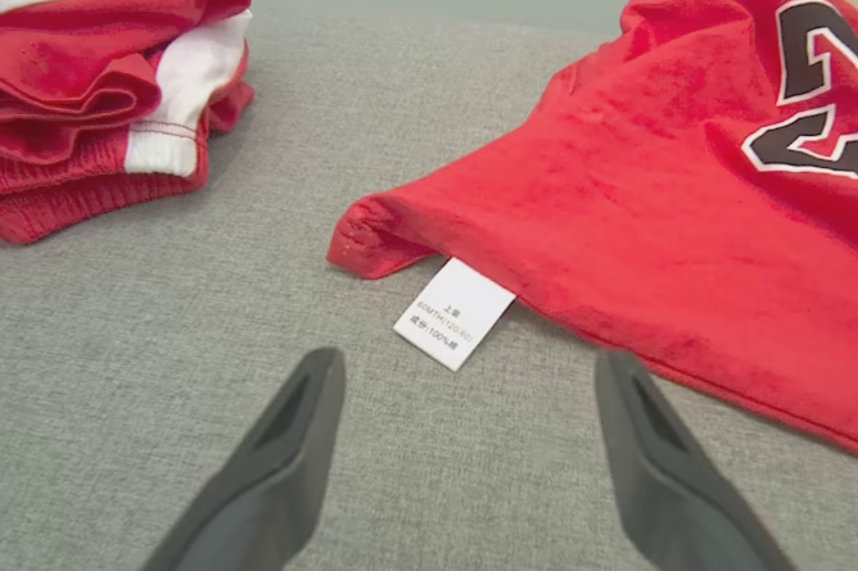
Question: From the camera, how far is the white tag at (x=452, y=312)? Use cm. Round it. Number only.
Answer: 20

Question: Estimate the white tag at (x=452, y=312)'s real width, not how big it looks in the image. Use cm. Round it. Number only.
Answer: 3

